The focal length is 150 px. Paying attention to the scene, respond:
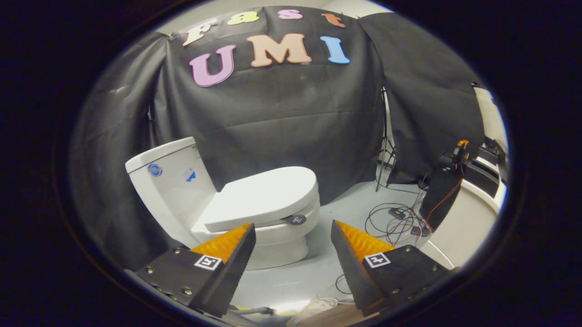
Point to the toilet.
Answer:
(218, 205)

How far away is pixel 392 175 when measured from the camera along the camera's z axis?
1140 millimetres

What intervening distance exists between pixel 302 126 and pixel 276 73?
0.389 meters

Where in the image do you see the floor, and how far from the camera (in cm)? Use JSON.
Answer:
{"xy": [318, 268], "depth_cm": 53.4}

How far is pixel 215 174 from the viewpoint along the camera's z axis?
2.665 ft

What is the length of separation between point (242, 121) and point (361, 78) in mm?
814

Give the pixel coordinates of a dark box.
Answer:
(440, 195)

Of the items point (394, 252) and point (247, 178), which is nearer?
point (394, 252)

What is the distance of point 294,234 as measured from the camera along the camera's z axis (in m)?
0.383

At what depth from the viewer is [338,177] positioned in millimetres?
1000

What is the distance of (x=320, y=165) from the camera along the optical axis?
92.1 centimetres

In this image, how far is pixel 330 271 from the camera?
503 mm

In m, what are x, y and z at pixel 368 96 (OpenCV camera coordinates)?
(0.506, -0.566, 0.804)

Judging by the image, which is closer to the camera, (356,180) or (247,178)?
(247,178)

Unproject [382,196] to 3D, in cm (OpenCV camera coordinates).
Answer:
(68.6, 24.2, 100.3)

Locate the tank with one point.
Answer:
[166, 175]

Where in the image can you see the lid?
[266, 195]

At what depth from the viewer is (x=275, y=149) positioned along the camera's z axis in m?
0.822

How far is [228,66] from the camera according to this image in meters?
0.565

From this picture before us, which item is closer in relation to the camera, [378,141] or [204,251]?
[204,251]

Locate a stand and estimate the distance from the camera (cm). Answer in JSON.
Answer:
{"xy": [384, 150], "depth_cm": 107.5}

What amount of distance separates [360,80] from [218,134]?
37.86 inches

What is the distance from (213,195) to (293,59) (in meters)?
0.950
